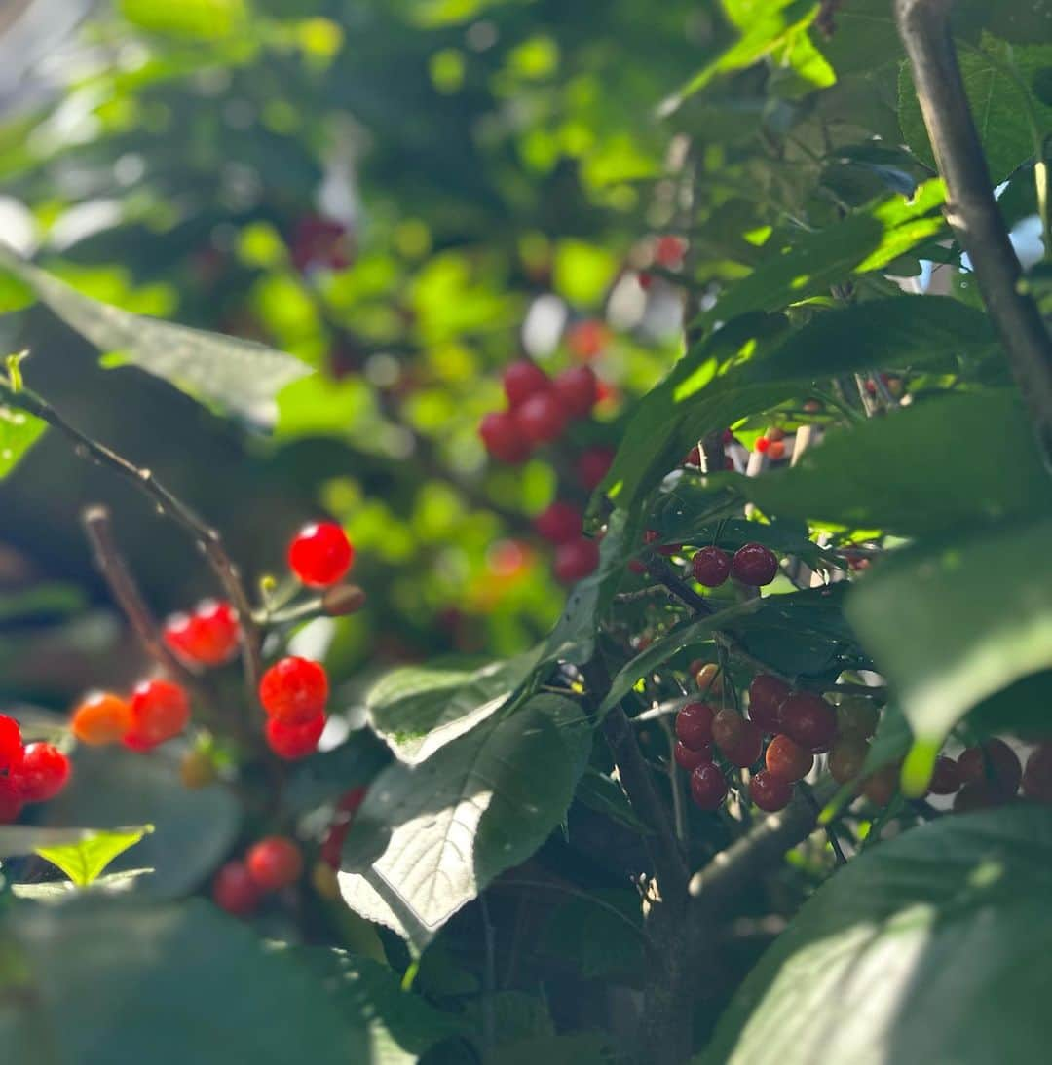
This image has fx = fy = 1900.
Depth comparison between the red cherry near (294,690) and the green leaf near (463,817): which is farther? The red cherry is further.
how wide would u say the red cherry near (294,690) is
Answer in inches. I'd estimate 0.4 inches.
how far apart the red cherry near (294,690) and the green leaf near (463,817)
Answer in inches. They're about 2.3 inches apart.
